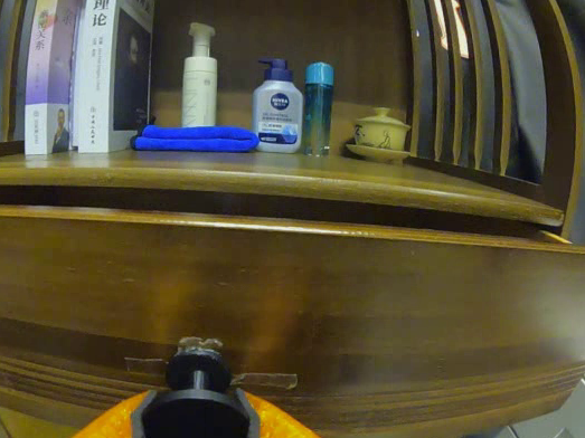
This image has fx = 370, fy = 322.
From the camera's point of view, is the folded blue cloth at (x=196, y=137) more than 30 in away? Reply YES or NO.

NO

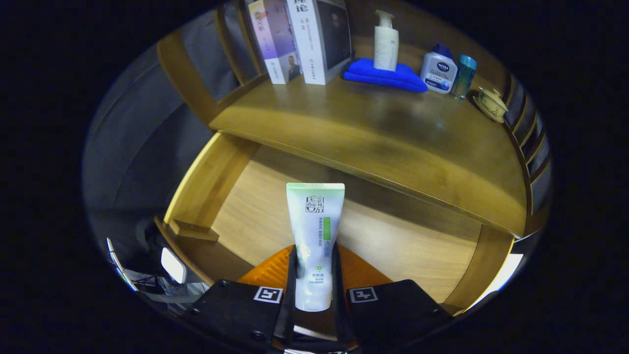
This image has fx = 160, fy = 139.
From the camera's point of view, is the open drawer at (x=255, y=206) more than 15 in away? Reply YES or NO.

NO

